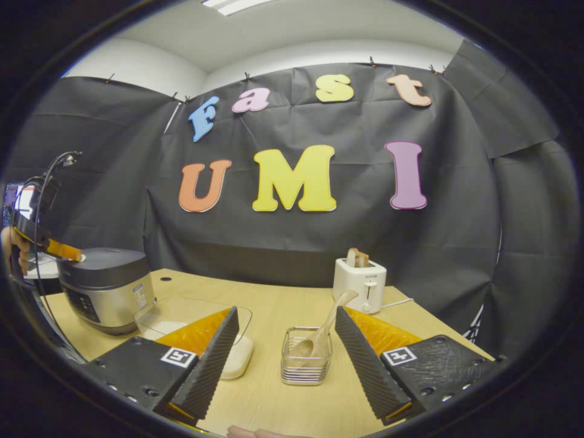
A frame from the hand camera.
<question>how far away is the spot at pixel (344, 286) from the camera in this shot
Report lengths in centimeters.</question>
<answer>The spot at pixel (344, 286) sits about 53 centimeters away.</answer>
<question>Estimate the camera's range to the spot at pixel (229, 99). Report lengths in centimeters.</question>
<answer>It's 102 centimeters away.</answer>
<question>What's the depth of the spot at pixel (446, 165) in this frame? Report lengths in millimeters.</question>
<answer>Its depth is about 609 millimeters.</answer>
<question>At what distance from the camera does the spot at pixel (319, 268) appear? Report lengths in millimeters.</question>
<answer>Maybe 761 millimeters.</answer>
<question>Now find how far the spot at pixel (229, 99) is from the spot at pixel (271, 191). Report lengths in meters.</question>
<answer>Around 0.86 meters.</answer>
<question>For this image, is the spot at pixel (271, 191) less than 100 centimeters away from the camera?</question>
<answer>Yes.</answer>
